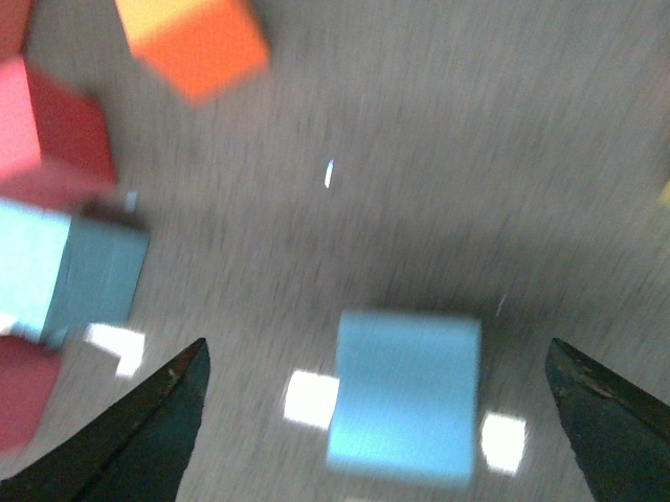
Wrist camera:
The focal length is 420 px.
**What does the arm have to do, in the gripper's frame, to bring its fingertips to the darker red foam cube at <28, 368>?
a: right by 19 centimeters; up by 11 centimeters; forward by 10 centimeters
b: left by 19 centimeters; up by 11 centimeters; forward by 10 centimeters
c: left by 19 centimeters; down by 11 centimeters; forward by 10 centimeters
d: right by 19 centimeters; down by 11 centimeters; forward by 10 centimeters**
c

